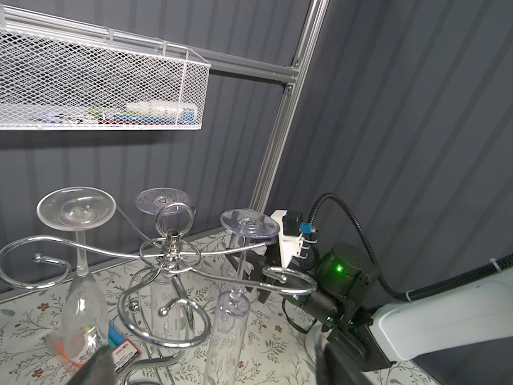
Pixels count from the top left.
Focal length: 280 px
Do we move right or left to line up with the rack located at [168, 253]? left
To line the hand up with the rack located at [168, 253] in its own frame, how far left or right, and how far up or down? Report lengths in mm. left by 40 millimetres, down by 62 millimetres
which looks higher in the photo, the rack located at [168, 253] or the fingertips the rack located at [168, 253]
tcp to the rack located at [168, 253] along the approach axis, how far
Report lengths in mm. 141 millimetres
